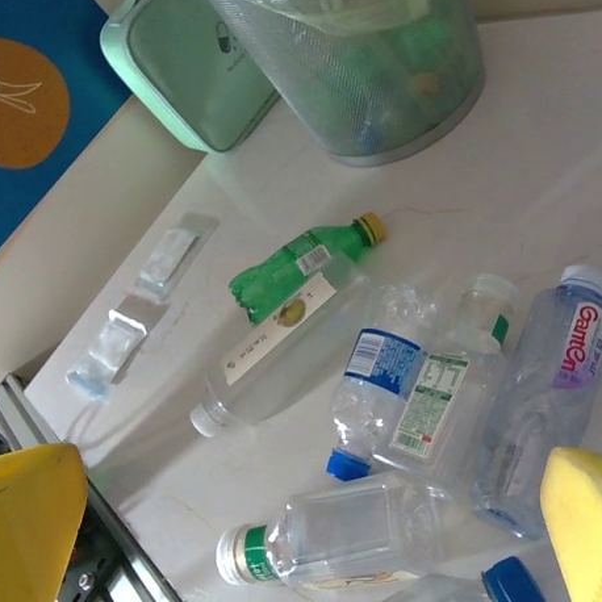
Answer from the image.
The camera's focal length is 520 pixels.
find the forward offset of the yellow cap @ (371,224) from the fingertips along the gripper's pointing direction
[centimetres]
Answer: 41.6 cm
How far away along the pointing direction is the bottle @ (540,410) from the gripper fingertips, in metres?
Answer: 0.179 m
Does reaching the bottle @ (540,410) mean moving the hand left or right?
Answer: Right
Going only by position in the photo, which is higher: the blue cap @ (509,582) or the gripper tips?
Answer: The gripper tips
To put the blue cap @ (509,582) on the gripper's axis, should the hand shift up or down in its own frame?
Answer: Down
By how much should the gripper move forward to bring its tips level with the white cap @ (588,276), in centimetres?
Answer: 25.0 cm
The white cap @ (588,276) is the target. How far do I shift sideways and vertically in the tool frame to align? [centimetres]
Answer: Right 18.9 cm, down 7.9 cm
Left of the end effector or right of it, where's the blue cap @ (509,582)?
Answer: Right
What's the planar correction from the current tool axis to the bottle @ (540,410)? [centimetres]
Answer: Right 14.0 cm, down 13.6 cm
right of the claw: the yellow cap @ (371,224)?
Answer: Yes
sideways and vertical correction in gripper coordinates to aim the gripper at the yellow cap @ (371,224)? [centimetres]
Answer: Right 5.9 cm, down 10.2 cm
